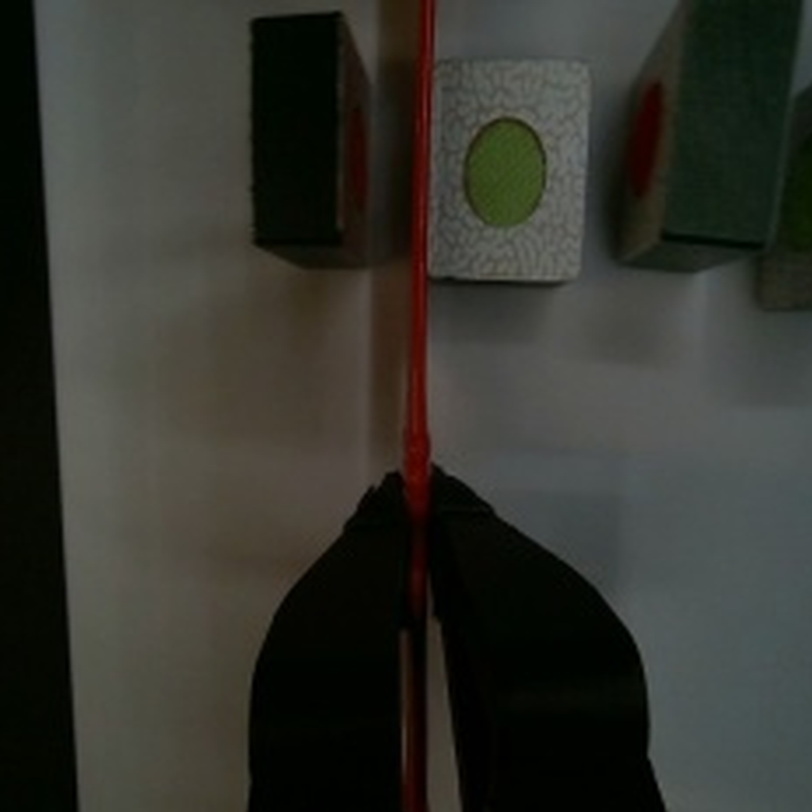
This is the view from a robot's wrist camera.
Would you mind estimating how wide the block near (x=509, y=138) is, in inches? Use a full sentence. From the image, the width of the block near (x=509, y=138) is estimated at 1.3 in.
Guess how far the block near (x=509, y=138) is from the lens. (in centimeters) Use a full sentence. The camera is separated from the block near (x=509, y=138) by 11.6 cm.
